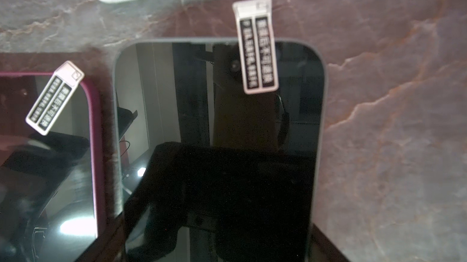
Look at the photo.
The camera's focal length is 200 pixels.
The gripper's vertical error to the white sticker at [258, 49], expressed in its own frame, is 71 mm up.
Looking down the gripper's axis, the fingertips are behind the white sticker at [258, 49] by 19 mm.
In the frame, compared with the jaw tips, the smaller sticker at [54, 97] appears higher.
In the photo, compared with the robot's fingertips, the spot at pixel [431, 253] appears lower.
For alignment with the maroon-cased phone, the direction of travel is left.
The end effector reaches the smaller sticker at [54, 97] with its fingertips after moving 64 mm to the left, 54 mm up and 13 mm forward.
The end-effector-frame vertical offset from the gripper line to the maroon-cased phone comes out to 22 mm up.
